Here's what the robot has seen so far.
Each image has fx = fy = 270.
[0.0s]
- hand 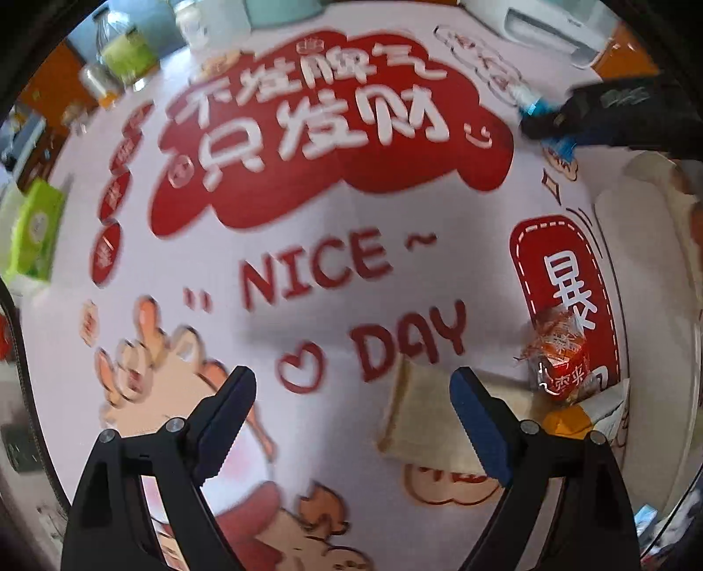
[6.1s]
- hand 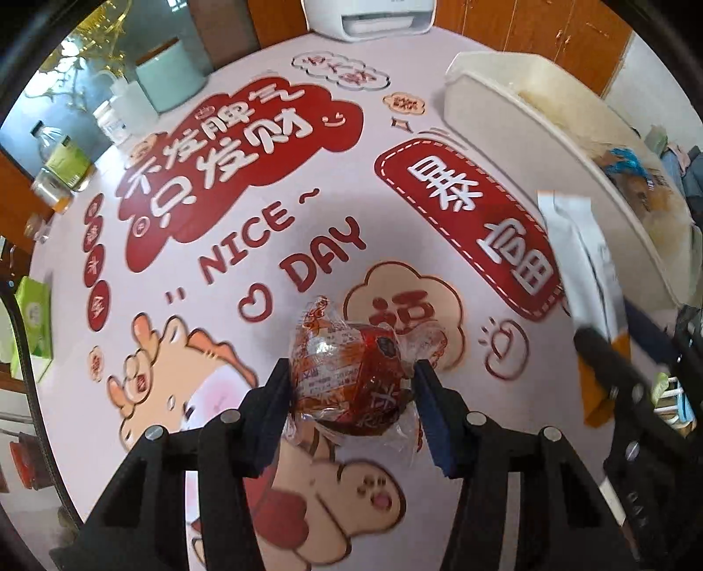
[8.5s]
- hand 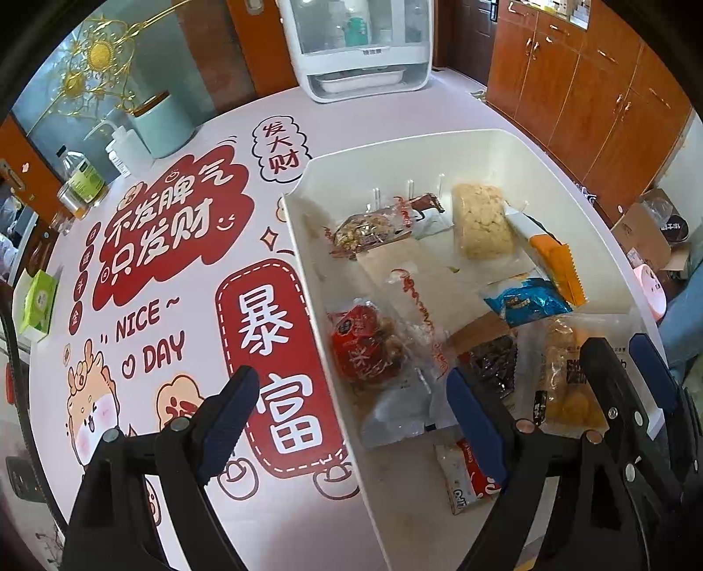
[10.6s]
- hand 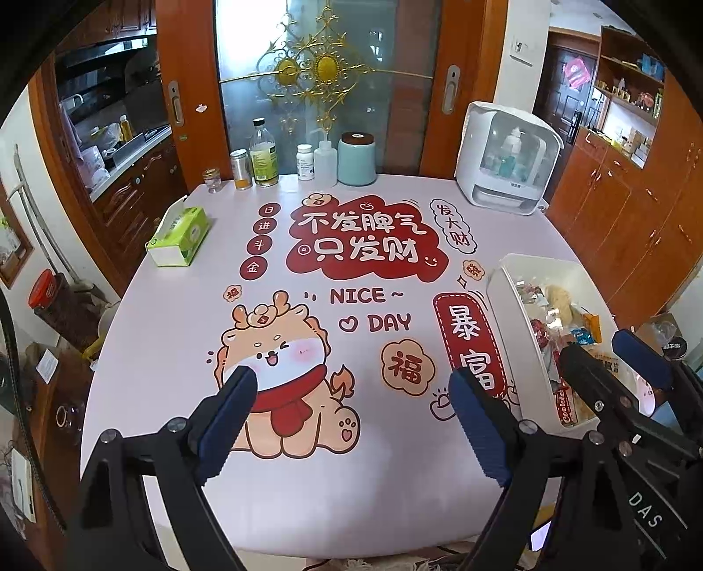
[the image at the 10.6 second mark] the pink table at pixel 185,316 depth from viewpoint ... 40.9 cm
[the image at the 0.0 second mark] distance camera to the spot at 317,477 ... 13.4 cm
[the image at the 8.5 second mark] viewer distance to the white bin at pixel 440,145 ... 21.4 cm
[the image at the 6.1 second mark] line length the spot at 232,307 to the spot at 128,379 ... 13.4 cm
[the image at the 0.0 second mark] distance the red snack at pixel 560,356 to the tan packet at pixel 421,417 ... 8.5 cm
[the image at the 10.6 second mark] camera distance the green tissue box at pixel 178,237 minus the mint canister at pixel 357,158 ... -17.8 cm
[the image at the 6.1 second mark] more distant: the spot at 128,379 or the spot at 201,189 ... the spot at 201,189
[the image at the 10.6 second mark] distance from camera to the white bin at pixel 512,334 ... 36.5 cm
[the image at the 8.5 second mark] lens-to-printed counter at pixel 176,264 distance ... 28.5 cm
